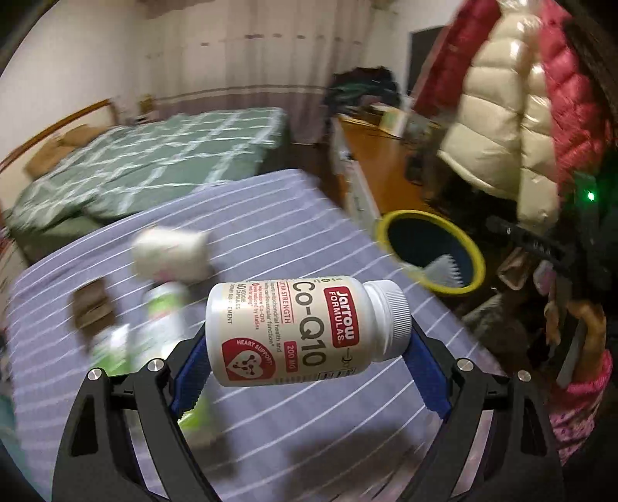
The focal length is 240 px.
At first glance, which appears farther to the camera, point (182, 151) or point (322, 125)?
point (322, 125)

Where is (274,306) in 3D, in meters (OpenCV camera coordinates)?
(-0.012, 0.019, 0.085)

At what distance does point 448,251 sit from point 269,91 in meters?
2.81

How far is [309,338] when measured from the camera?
0.08 m

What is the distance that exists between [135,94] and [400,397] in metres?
3.83

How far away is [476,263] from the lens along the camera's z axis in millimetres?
390

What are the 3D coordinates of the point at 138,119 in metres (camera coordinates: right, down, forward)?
(-2.263, -1.825, 2.208)

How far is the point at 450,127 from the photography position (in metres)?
0.55

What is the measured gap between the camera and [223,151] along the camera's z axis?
97.5cm

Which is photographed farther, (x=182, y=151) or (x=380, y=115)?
(x=380, y=115)

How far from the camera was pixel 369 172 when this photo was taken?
94.2 centimetres

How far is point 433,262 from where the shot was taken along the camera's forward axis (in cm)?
51.4

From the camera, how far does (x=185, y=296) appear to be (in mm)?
248

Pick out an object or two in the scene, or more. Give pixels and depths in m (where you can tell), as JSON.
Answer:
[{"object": "red label", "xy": [342, 316], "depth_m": 0.087}, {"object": "grey checked tabletop", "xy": [317, 238], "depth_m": 0.330}, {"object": "small brown tray", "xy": [90, 304]}, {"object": "white paper cup", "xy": [169, 250], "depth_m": 0.231}, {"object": "round yellow-rimmed dark bin", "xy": [433, 250], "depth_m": 0.519}]

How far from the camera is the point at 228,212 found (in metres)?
0.35

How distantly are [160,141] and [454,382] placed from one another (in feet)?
5.69

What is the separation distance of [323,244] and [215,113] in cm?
209.1
